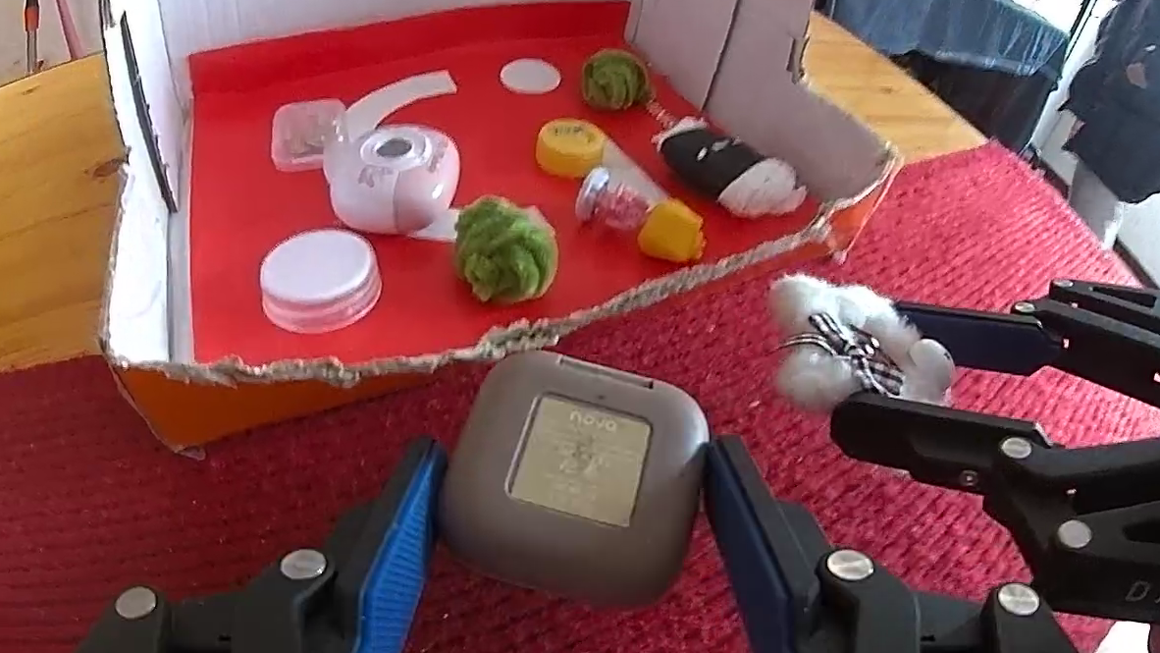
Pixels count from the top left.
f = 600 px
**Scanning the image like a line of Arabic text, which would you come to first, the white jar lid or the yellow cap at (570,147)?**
the yellow cap

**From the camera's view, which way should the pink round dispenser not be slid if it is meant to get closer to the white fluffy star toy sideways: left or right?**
left

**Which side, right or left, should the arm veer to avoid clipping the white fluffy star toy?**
left

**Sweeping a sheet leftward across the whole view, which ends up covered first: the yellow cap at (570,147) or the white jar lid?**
the yellow cap

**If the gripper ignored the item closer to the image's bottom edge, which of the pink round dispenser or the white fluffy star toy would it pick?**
the pink round dispenser

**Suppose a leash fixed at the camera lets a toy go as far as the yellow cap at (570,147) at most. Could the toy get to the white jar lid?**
yes

